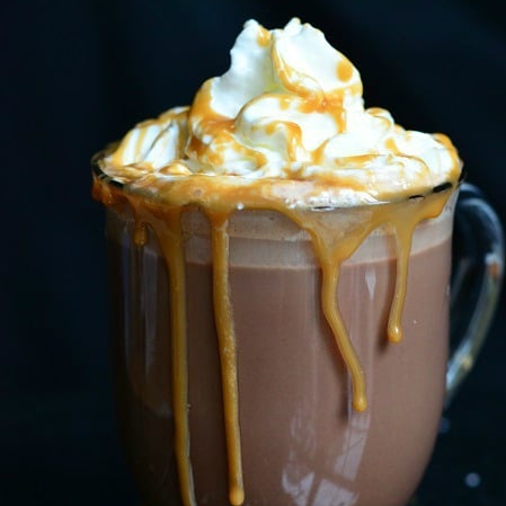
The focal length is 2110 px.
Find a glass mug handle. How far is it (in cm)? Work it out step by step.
Location: (472, 281)
Edges: (447, 402), (477, 188)
Size in the image = sqrt((477 - 447)**2 + (402 - 188)**2) = 216 px
Actual size ~ 6.2 cm
Distance from the camera = focal length * actual size / size in the image = 2110 * 6.2 / 216 = 60.6 cm
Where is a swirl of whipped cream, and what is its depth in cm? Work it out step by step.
Location: (290, 127)
Edges: (134, 127), (455, 151)
Size in the image = sqrt((455 - 134)**2 + (151 - 127)**2) = 322 px
Actual size ~ 8.2 cm
Distance from the camera = focal length * actual size / size in the image = 2110 * 8.2 / 322 = 53.7 cm
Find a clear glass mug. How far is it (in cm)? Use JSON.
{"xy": [291, 416], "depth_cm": 52.9}
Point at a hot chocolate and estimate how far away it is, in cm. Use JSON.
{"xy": [278, 331], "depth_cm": 52.2}
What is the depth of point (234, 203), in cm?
50.9
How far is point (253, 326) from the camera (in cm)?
52.2
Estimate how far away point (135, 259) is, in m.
0.54
